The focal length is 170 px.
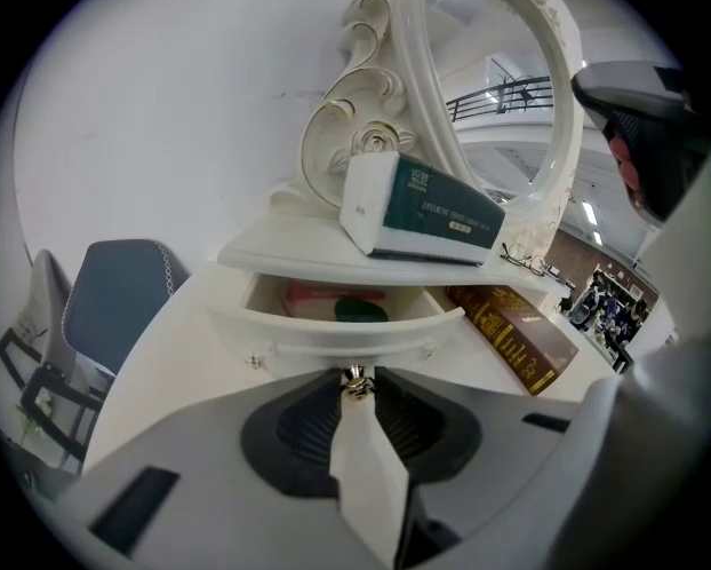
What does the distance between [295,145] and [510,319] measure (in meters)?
0.384

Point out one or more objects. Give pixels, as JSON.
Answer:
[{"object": "small drawer", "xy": [332, 329]}]

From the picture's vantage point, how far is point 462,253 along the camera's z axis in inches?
6.42

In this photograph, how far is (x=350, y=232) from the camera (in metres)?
0.164

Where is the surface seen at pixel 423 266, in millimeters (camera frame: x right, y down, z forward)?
(60, -17, 147)

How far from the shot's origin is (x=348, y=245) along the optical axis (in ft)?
0.489

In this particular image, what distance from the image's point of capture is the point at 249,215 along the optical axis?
23.2 cm

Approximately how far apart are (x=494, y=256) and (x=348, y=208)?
0.323m

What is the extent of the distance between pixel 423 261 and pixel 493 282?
0.121 metres

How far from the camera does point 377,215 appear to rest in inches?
4.48

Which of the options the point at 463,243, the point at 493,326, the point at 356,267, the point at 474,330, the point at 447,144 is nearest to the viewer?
the point at 356,267

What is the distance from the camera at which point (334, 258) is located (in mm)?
121

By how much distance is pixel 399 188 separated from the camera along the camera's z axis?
0.341 ft

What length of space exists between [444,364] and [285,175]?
12.74 inches

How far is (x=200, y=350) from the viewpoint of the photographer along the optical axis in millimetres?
134

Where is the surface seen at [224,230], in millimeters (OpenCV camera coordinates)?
(-213, -89, 235)

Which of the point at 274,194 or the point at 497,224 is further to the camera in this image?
the point at 274,194

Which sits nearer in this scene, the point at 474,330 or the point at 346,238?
the point at 346,238
